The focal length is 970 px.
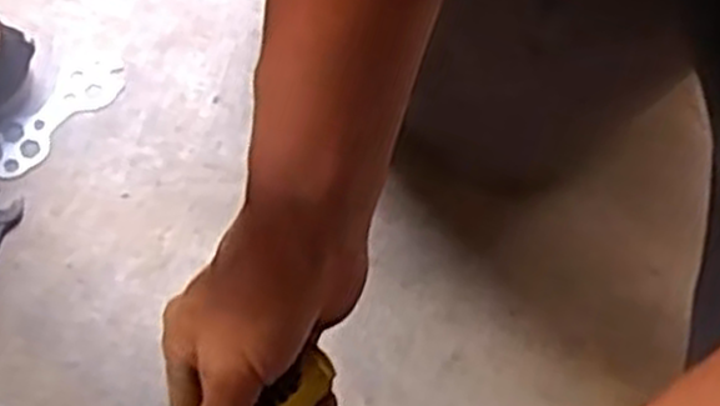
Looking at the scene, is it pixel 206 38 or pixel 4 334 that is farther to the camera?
pixel 206 38

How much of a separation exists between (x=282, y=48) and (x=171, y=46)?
0.40 meters

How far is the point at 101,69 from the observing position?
0.72m

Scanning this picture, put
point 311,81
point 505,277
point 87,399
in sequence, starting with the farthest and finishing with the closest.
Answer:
1. point 505,277
2. point 87,399
3. point 311,81

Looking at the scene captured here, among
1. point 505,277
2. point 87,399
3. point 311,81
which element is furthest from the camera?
point 505,277

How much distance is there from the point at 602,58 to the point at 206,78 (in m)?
0.34

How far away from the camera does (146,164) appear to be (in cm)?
68.9

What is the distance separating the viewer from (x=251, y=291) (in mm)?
385

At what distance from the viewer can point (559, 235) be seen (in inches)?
27.93

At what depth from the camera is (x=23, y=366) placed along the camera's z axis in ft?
2.01

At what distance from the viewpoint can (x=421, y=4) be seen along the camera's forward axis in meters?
0.37

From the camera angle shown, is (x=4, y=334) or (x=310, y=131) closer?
(x=310, y=131)

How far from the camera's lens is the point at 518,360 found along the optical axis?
0.65 meters

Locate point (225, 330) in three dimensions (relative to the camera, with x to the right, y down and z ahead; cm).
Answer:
(-5.5, 5.1, 39.3)

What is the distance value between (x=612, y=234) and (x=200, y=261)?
0.950ft

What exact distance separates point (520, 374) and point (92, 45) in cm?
39.3

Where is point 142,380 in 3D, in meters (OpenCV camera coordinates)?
(-0.137, 0.112, 0.613)

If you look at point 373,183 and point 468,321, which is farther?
point 468,321

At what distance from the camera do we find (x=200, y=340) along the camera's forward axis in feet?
1.33

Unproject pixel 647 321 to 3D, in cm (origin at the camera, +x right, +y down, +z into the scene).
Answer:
(18.7, 7.7, 67.2)

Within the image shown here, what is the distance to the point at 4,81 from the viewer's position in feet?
2.19

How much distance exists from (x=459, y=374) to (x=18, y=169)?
0.34 m

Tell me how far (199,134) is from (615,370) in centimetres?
32.5
